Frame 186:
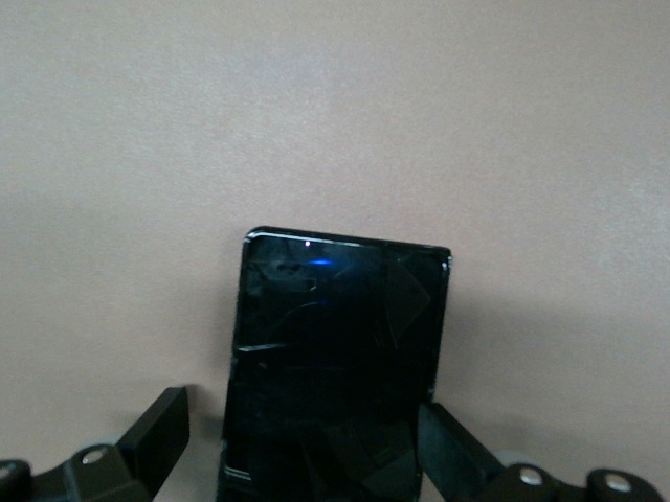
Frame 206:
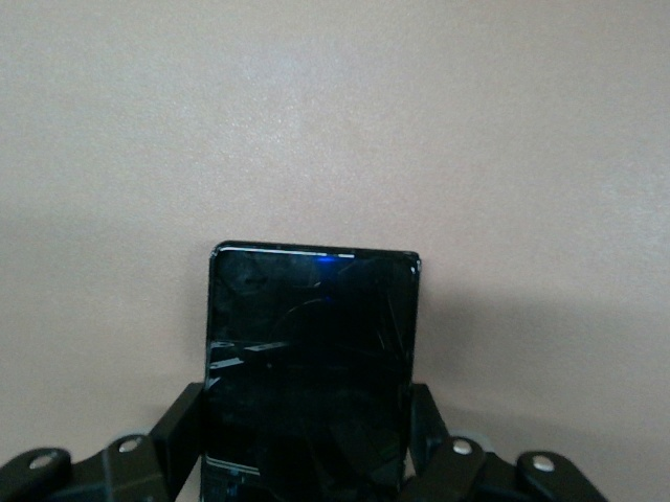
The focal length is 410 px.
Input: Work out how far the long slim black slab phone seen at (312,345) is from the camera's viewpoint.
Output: About 13.9 cm from the camera.
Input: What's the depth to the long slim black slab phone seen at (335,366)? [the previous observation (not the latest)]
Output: Approximately 13.6 cm.
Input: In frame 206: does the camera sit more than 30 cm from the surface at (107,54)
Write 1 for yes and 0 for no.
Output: 0
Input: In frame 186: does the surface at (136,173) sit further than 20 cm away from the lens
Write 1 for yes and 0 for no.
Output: 0
